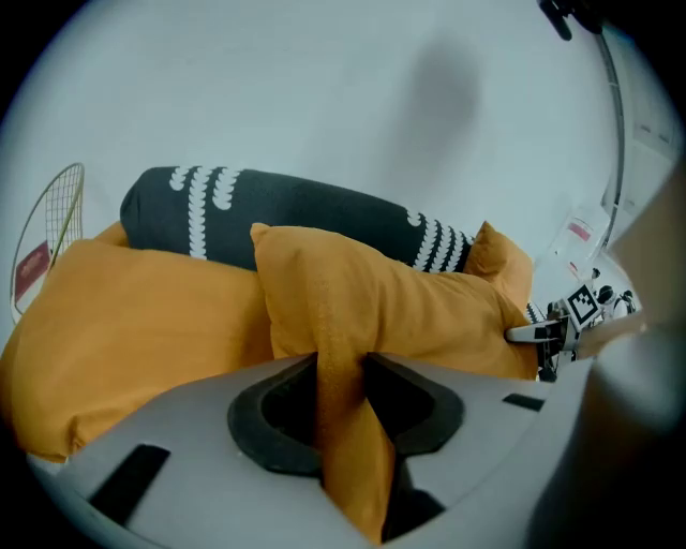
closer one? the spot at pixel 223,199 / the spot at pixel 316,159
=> the spot at pixel 223,199
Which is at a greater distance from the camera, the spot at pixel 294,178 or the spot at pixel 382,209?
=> the spot at pixel 382,209
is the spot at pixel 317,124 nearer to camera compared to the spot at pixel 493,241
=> yes
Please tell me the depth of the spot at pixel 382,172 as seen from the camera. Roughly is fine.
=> 379 mm
